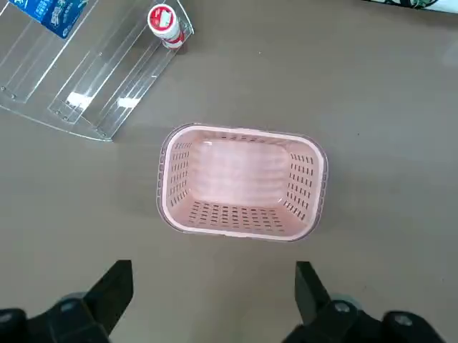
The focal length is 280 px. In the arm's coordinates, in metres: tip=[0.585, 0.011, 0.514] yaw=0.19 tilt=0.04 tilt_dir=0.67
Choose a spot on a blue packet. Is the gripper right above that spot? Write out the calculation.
Blue packet: at (58, 14)
Where the gripper would land: (222, 174)
Gap right in the image ~ -0.229 m
Gap up in the image ~ 0.256 m
Image right, in the arm's axes = (cos(yaw), sin(yaw)) = (cos(0.19), sin(0.19)) = (0.982, 0.189)
Image up, in the arm's axes = (-sin(yaw), cos(yaw)) = (-0.189, 0.982)
Move = gap right * image right + gap up * image up = -0.229 * (0.982, 0.189) + 0.256 * (-0.189, 0.982) = (-0.273, 0.208) m
Target = tip + move = (0.585, 0.011) + (-0.273, 0.208) = (0.312, 0.219) m
Distance to move = sqrt((-0.273)**2 + 0.208**2) = 0.343 m
Lined up (within 0.02 m)? 0.343 >= 0.02, so no
